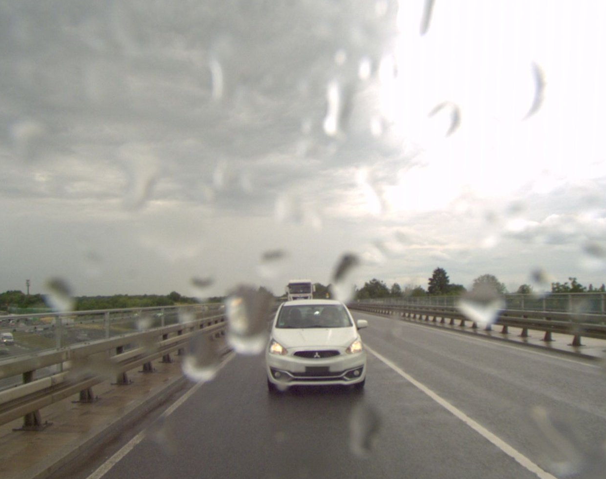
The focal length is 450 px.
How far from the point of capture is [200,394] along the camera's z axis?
7.49m

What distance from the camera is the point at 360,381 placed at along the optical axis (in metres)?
7.40

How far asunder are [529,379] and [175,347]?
23.8 feet

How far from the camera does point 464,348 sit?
12895mm

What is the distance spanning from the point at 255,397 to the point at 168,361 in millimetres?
3672

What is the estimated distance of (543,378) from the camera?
818 cm

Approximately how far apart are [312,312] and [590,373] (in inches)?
217

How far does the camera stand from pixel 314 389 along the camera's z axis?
7.51 m

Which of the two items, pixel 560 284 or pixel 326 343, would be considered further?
pixel 560 284

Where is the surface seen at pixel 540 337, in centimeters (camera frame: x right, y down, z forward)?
(769, 319, 1432)

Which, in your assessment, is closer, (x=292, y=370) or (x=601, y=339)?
(x=292, y=370)

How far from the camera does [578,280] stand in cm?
6488

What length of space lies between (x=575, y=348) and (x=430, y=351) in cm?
355

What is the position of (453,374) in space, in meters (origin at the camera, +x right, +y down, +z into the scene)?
(3.05, 2.73, 8.82)

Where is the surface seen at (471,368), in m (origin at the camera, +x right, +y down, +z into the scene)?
(3.64, 2.79, 9.46)

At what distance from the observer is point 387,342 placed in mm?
14709

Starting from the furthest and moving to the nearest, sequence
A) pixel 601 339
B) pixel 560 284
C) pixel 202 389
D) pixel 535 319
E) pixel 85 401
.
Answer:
pixel 560 284 → pixel 535 319 → pixel 601 339 → pixel 202 389 → pixel 85 401

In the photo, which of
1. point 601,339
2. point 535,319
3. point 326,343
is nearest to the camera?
point 326,343

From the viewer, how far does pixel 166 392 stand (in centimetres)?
740

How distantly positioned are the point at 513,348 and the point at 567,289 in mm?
60992

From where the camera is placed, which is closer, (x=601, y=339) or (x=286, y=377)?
(x=286, y=377)

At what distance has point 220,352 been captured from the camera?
12.6 metres

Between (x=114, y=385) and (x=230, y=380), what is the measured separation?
2.81m
